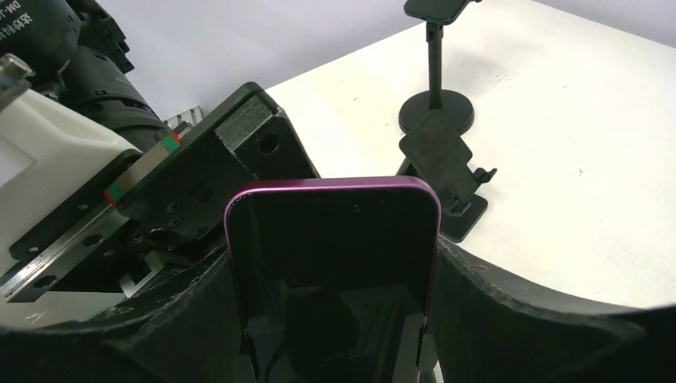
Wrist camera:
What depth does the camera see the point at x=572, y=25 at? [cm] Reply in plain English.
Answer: Measured from the camera, the point at x=572, y=25 is 62.6 centimeters away.
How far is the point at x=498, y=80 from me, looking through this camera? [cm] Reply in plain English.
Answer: The point at x=498, y=80 appears at a camera distance of 56.6 centimeters.
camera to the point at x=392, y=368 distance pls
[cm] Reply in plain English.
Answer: From where the picture was taken, the point at x=392, y=368 is about 13.4 centimeters away.
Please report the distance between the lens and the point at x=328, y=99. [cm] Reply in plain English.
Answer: In camera coordinates, the point at x=328, y=99 has a depth of 63.4 centimeters.
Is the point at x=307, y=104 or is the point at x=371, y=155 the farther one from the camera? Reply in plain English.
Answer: Of the point at x=307, y=104 and the point at x=371, y=155, the more remote from the camera is the point at x=307, y=104.
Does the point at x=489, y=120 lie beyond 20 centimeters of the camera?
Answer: yes
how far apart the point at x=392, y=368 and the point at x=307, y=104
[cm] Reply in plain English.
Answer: Measured in 3D, the distance from the point at x=392, y=368 to the point at x=307, y=104 is 56.1 centimeters.
